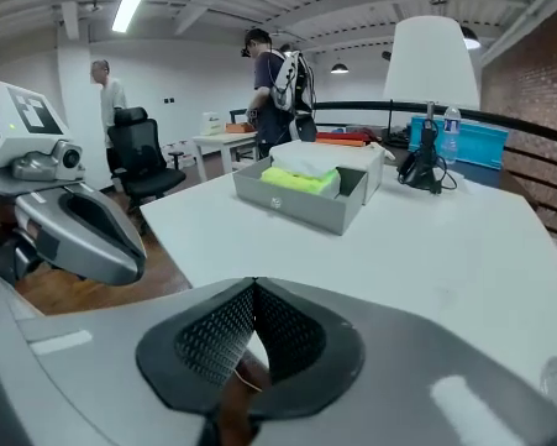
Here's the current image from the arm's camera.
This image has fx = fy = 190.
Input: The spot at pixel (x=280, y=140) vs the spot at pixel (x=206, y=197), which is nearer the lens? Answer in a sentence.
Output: Comparing the spot at pixel (x=280, y=140) with the spot at pixel (x=206, y=197), the nearer to the camera is the spot at pixel (x=206, y=197).
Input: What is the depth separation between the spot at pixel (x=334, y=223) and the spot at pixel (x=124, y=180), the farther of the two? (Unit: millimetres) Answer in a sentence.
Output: The additional distance from the camera to the spot at pixel (x=124, y=180), beyond the spot at pixel (x=334, y=223), is 1036 mm.
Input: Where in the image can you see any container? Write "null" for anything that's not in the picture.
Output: (x=303, y=203)
